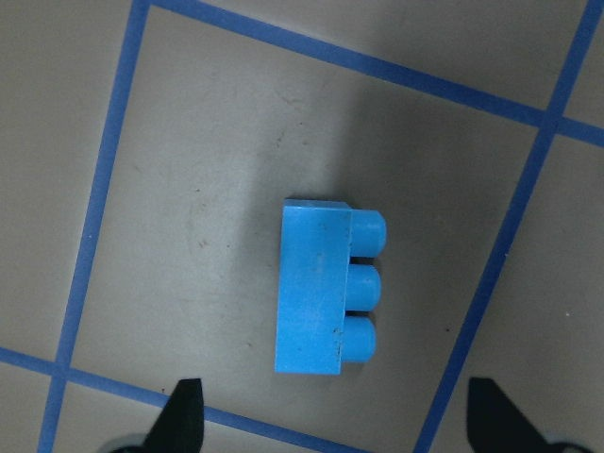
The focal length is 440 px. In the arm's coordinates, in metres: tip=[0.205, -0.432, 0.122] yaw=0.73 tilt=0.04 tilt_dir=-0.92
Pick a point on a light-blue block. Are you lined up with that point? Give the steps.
Light-blue block: pixel (322, 287)
Spot straight below the gripper: (329, 318)
Error right in the image ≈ -0.004 m
Error up in the image ≈ 0.017 m
Image right, in the arm's axes = (cos(yaw), sin(yaw)) = (cos(0.73), sin(0.73)) = (0.745, 0.667)
Image up, in the arm's axes = (-sin(yaw), cos(yaw)) = (-0.667, 0.745)
Move = error right · image right + error up · image up = -0.004 · (0.745, 0.667) + 0.017 · (-0.667, 0.745) = (-0.014, 0.010) m
New position = tip + move = (0.205, -0.432) + (-0.014, 0.010) = (0.191, -0.422) m
Length of the move = √((-0.014)² + 0.010²) = 0.017 m
Lined up (within 0.02 m)? 0.017 < 0.02, so yes
